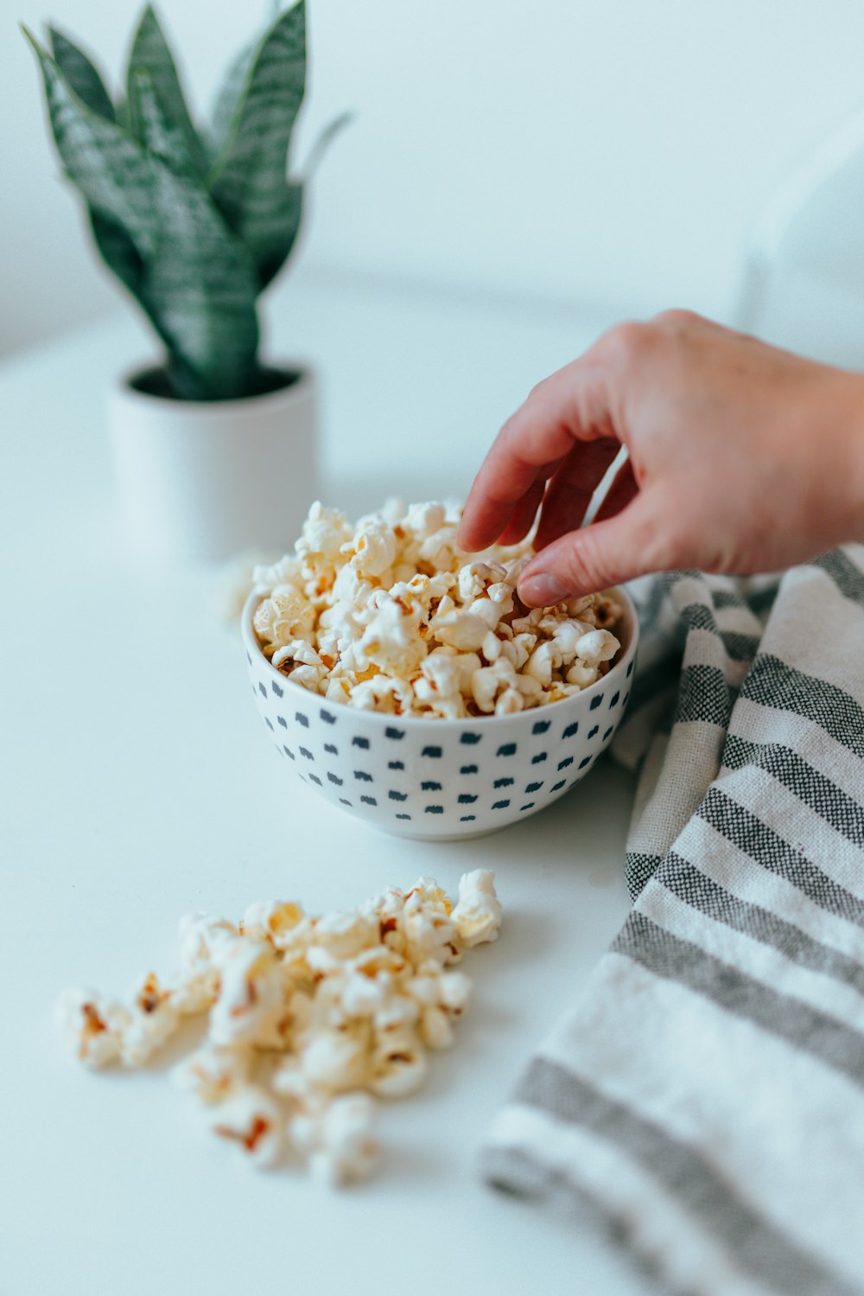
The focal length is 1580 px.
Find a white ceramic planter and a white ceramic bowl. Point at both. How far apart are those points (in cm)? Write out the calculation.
White ceramic planter: at (214, 468), depth: about 73.3 cm
White ceramic bowl: at (441, 750), depth: about 49.8 cm
Gap across the image: about 15.5 cm
Depth gap = 73.3 - 49.8 = 23.5 cm
Distance = sqrt(gap across the image^2 + depth gap^2) = sqrt(15.5^2 + 23.5^2) = 28.2 cm
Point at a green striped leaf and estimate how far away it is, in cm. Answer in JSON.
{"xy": [161, 240], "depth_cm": 69.4}
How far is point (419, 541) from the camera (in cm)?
56.2
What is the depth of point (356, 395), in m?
0.951
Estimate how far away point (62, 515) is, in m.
0.796
